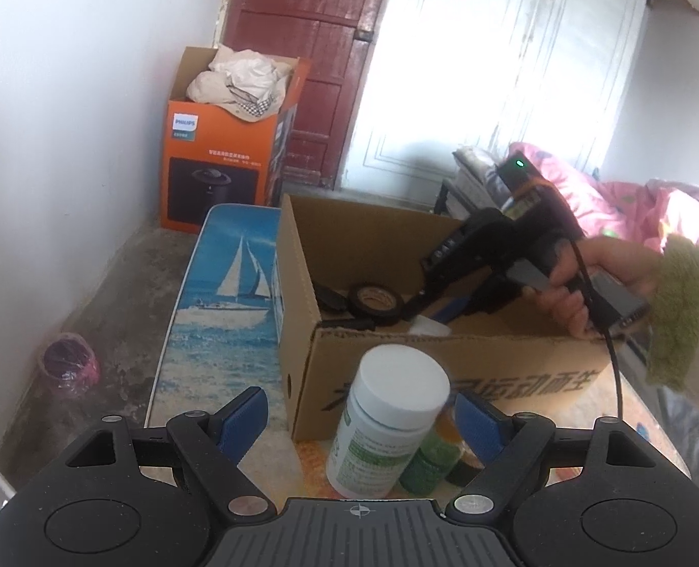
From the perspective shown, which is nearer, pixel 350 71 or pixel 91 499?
pixel 91 499

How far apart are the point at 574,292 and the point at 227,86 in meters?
1.291

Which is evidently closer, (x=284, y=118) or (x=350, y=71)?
(x=284, y=118)

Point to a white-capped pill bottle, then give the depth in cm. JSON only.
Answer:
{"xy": [386, 418], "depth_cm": 17.9}

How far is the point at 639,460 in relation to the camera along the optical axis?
6.4 cm

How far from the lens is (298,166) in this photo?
2050 millimetres

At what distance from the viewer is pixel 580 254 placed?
0.814ft

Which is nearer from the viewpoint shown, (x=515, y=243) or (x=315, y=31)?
(x=515, y=243)

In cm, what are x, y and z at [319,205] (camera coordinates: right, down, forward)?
(-3.1, -8.0, 38.3)

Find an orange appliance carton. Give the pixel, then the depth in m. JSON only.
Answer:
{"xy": [218, 174], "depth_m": 1.274}

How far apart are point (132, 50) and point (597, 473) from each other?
1.323 metres

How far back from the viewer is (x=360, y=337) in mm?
211

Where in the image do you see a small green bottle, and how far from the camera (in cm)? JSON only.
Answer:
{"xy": [429, 461], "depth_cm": 21.2}

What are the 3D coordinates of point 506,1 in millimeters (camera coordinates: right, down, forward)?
(847, -1596, 1569)

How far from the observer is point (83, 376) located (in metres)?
0.684

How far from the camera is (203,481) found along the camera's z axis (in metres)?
0.065

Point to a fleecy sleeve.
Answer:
[690, 302]

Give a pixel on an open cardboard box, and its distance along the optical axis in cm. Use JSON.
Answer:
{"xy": [462, 372], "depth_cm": 25.1}

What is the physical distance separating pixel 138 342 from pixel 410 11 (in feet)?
6.334

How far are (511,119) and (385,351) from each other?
221.2 cm

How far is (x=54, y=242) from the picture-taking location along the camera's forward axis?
747mm

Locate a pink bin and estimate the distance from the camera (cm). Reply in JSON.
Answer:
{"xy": [68, 365], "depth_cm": 67.6}

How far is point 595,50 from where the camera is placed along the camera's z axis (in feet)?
5.542
